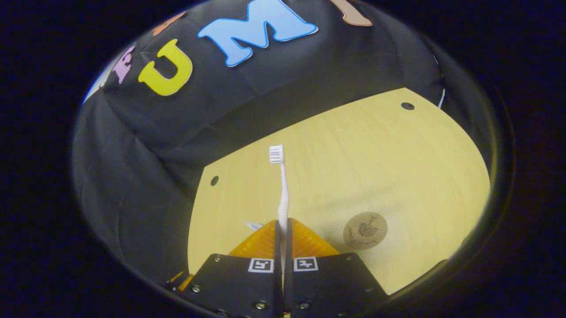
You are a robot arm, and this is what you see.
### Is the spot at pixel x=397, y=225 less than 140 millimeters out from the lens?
no

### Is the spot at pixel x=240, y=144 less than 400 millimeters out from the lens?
no

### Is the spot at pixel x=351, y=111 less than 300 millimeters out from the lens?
no

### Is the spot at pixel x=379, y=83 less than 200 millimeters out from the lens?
no

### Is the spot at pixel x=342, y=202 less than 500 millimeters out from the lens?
yes

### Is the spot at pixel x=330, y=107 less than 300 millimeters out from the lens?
no

